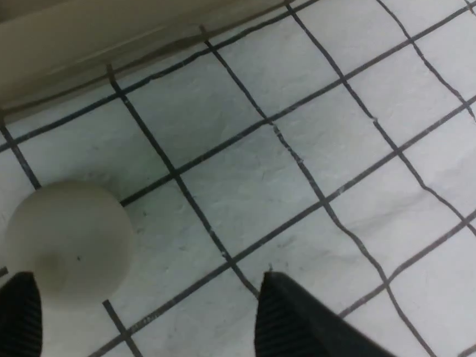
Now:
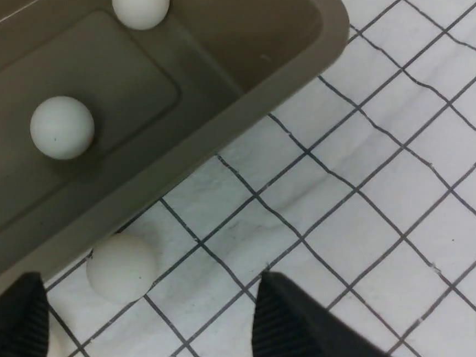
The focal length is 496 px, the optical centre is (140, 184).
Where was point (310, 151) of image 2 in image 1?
[402, 151]
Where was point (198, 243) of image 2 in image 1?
[227, 262]
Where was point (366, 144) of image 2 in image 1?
[474, 158]
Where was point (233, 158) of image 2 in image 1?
[295, 137]
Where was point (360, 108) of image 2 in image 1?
[468, 105]
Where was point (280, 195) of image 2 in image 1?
[358, 209]
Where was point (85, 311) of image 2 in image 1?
hidden
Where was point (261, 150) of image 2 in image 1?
[335, 134]
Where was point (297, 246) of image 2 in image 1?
[378, 294]
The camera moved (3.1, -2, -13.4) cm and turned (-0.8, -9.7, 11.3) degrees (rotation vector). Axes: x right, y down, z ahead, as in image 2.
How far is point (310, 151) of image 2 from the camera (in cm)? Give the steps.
Match in image 1: (402, 151)
Lens distortion: small
With the camera's turn undone = (402, 151) rotated by (0.8, 9.7, -11.3) degrees = (507, 74)
Shift in x = 507 − 310 = 197 px
Pixels from centre = 507 − 140 = 367 px
Depth = (focal length × move right − pixels from centre × move ahead) ÷ shift = (496 × 3.1 − 367 × (-13.4)) ÷ 197 = (1537.6 − (-4917.8)) ÷ 197 = 6455.4 ÷ 197 = 32.8 cm
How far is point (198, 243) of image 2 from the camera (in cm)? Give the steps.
Match in image 1: (227, 262)
Lens distortion: small
With the camera's turn undone = (227, 262) rotated by (0.8, 9.7, -11.3) degrees = (330, 231)
Shift in x = 330 − 198 = 132 px
Pixels from centre = 330 − 140 = 190 px
Depth = (focal length × move right − pixels from centre × move ahead) ÷ shift = (496 × 3.1 − 190 × (-13.4)) ÷ 132 = (1537.6 − (-2546)) ÷ 132 = 4083.6 ÷ 132 = 30.9 cm
